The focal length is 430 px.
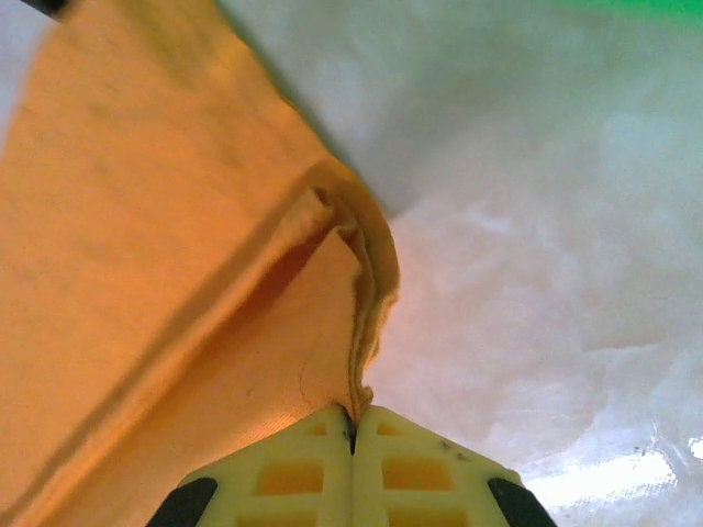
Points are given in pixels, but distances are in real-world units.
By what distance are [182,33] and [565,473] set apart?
24.5 centimetres

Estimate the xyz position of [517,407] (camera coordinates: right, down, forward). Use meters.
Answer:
(0.064, 0.053, 0.164)

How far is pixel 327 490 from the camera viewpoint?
6.1cm

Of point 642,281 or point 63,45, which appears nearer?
point 642,281

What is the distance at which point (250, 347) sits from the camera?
20.6 cm

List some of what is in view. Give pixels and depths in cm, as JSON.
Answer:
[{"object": "cloth", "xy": [143, 220], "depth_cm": 22.8}]

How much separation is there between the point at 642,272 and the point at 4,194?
0.34m

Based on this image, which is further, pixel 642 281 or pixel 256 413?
pixel 256 413

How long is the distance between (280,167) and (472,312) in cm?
10.1

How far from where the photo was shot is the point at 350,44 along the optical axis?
0.17 m

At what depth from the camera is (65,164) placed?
0.796 feet

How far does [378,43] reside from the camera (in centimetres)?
16.2

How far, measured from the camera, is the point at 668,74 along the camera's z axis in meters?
0.13

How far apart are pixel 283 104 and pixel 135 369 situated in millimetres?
172

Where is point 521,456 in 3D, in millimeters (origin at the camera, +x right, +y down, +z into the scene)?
(66, 73, 167)

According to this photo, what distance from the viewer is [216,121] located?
19.7 cm

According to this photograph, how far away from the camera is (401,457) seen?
70 millimetres

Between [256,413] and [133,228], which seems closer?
[256,413]
